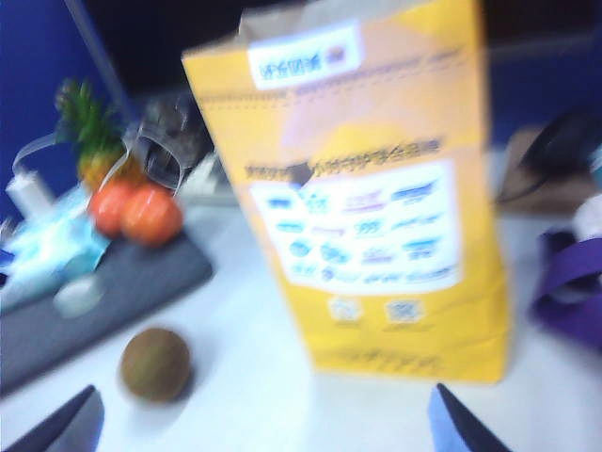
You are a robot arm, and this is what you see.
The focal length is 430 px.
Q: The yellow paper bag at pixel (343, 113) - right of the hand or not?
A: Yep.
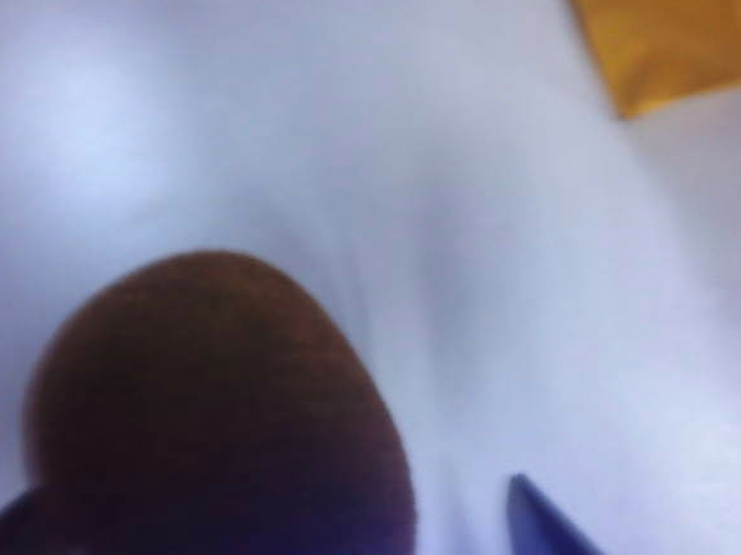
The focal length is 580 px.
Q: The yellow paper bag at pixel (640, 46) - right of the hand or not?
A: Yep.
